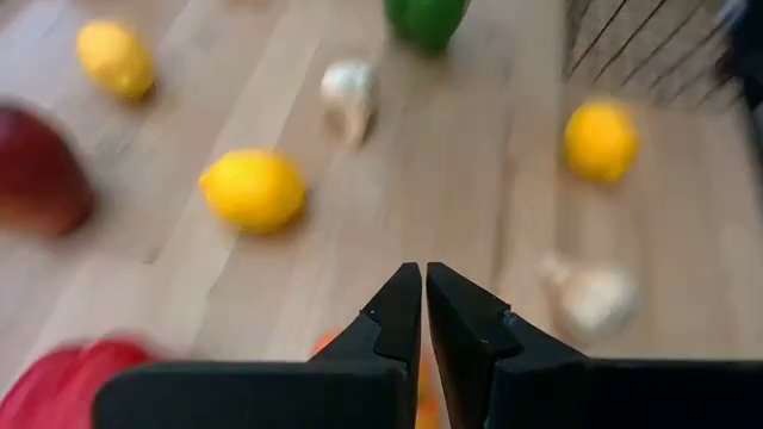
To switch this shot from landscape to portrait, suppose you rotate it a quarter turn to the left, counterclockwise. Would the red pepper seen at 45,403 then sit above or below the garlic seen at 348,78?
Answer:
below
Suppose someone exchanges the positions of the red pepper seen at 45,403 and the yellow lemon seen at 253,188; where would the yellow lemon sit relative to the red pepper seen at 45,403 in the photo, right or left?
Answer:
left
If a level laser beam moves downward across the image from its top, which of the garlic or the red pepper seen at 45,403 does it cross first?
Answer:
the garlic
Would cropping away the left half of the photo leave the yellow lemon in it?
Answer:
no
